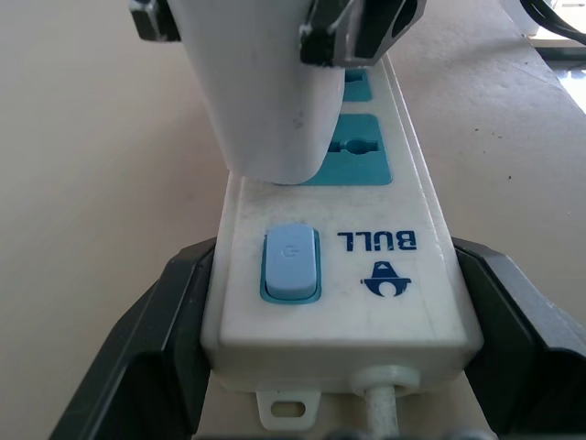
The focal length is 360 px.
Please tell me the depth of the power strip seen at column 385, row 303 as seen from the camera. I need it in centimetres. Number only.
7.5
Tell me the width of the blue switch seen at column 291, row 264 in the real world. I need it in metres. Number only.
0.012
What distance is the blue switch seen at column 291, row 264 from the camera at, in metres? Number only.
0.078
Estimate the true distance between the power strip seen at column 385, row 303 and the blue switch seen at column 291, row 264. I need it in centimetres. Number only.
2.1
